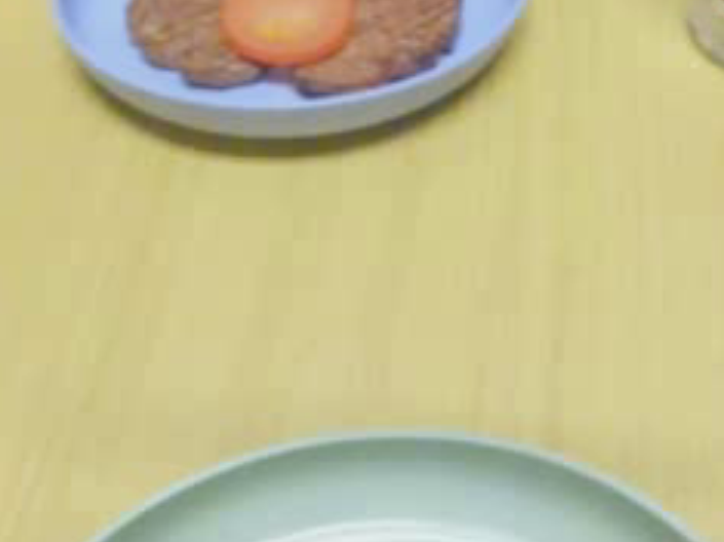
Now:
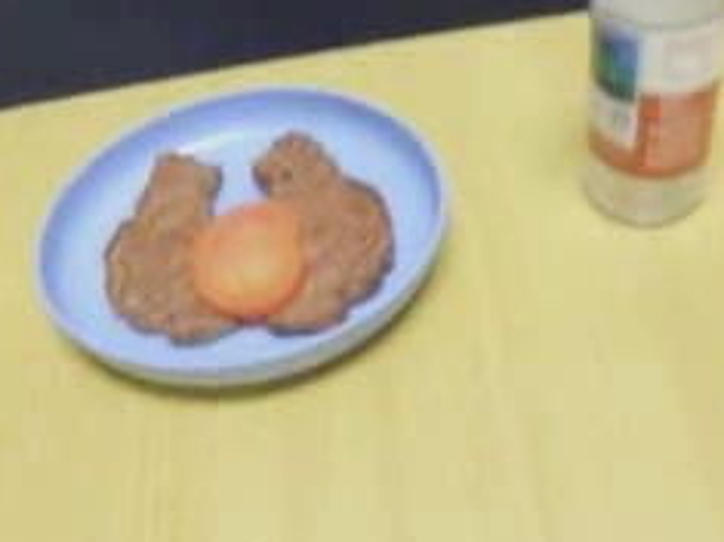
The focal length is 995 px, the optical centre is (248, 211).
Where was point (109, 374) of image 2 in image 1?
[105, 101]
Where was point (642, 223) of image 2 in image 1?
out of view
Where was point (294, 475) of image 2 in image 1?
[279, 252]
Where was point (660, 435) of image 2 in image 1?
[707, 301]
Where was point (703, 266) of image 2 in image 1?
out of view
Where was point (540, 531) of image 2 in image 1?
[539, 376]
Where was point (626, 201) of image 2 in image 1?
out of view
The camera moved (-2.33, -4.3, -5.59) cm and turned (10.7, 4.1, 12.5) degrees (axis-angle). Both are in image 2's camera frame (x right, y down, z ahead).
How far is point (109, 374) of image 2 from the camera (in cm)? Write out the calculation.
Match in image 1: (105, 101)
Lens distortion: too large to triangulate
Depth: about 44.9 cm
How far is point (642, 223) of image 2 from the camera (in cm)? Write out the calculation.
Match in image 1: out of view, so can't triangulate
Depth: about 45.7 cm
